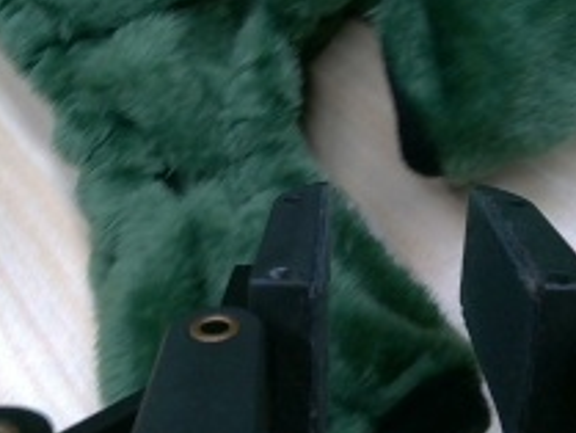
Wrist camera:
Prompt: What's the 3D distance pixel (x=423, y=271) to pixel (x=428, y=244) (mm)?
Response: 7mm.

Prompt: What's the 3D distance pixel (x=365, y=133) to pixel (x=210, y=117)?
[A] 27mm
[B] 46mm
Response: B

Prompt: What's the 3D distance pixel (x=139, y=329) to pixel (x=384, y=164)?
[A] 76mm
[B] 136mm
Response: A

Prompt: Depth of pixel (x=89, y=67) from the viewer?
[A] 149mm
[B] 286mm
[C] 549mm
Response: A

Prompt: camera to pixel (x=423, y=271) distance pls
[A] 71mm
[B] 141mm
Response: B

